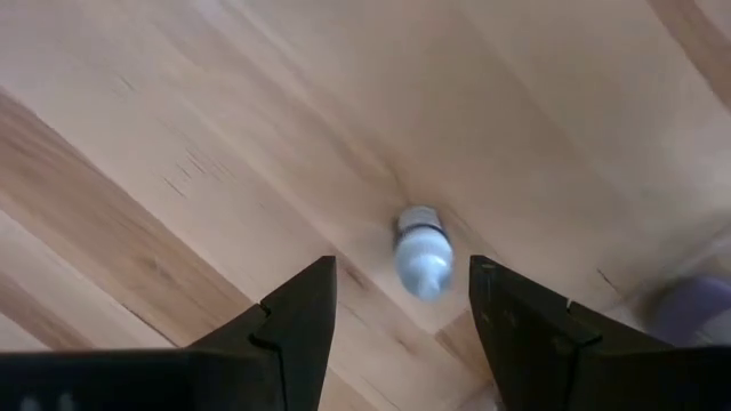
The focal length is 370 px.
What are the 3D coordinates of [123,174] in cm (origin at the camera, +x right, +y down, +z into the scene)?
(-9.8, -1.3, 14.5)

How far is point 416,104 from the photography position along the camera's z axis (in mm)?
132

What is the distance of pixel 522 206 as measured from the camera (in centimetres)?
14.0

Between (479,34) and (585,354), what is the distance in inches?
4.17

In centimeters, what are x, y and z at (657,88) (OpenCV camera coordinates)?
(9.9, -4.1, 12.6)

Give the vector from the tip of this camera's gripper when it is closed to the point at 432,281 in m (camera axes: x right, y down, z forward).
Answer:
(0.007, 0.003, -0.004)

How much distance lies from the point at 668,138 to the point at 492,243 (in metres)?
0.072

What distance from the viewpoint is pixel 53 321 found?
0.545 ft

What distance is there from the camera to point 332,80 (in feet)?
0.430

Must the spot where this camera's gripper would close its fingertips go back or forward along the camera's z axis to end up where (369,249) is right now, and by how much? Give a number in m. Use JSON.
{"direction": "forward", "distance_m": 0.039}

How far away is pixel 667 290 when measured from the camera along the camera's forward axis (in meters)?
0.145

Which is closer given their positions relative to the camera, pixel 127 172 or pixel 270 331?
pixel 270 331

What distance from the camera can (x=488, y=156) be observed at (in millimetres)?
136

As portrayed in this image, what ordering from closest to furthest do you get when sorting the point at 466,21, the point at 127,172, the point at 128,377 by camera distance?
the point at 128,377 < the point at 466,21 < the point at 127,172

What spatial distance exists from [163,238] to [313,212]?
6.4 cm

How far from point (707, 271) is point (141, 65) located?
22.8 centimetres

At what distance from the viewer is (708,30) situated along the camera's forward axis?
0.395 ft

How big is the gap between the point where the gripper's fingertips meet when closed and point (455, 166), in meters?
0.048

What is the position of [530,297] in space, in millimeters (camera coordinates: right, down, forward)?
(33, 19, 76)

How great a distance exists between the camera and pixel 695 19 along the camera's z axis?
120 mm

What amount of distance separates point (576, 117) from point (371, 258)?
9.2 cm

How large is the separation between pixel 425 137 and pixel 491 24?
43mm

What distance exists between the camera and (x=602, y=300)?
0.489ft

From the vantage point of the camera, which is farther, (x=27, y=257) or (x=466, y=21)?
(x=27, y=257)

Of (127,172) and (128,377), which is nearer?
(128,377)

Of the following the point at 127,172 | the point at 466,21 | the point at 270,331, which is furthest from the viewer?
the point at 127,172

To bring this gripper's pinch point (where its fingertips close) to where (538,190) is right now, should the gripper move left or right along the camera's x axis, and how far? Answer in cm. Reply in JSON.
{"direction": "right", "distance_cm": 5.2}
